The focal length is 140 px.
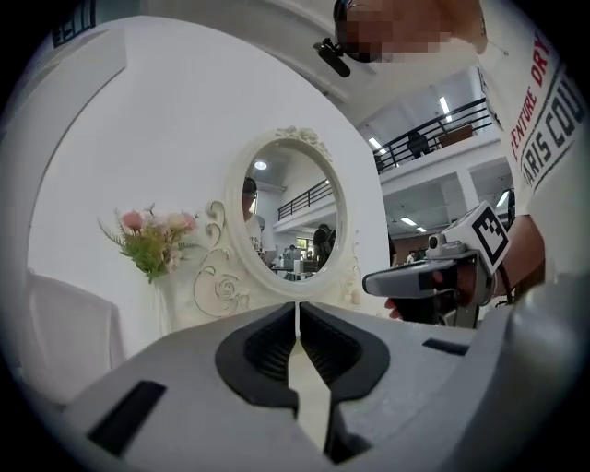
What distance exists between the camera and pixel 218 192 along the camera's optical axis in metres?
0.35

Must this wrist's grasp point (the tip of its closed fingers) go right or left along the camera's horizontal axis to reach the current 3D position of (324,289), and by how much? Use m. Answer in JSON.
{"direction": "right", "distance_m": 0.103}

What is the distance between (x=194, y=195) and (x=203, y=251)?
0.494 feet

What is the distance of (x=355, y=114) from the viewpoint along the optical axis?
10.737 ft

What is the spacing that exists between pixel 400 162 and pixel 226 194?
12.350ft

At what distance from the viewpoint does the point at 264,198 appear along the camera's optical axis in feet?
1.50

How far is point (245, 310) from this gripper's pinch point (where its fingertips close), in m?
0.32

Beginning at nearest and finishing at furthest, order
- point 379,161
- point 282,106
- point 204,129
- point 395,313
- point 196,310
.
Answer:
point 395,313
point 196,310
point 204,129
point 282,106
point 379,161

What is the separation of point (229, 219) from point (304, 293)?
0.33 m

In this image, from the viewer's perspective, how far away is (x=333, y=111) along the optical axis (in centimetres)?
84.6

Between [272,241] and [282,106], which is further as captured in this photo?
[282,106]

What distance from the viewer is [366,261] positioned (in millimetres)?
681

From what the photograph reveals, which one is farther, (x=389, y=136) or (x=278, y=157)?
(x=389, y=136)

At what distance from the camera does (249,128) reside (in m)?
0.43

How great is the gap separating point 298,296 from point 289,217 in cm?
28.1

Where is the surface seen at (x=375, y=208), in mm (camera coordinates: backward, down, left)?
(-869, -182, -545)

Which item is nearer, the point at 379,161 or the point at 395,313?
the point at 395,313

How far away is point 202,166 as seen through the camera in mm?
335

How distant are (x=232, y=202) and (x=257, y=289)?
0.26 m

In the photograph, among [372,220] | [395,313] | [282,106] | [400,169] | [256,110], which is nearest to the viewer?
[395,313]

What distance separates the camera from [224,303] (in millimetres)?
318

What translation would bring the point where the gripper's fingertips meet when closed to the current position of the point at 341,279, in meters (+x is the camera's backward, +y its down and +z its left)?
(-0.456, 0.138, -0.188)

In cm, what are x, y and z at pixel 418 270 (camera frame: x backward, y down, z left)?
(-11.8, 3.8, -13.0)

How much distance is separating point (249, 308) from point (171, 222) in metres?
0.29

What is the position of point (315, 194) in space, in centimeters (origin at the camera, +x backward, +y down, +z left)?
(-60.8, -18.2, -8.9)

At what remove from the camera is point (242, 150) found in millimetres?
401

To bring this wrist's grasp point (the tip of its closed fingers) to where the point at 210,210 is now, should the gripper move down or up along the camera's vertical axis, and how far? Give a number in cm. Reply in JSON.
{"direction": "up", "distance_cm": 11.9}
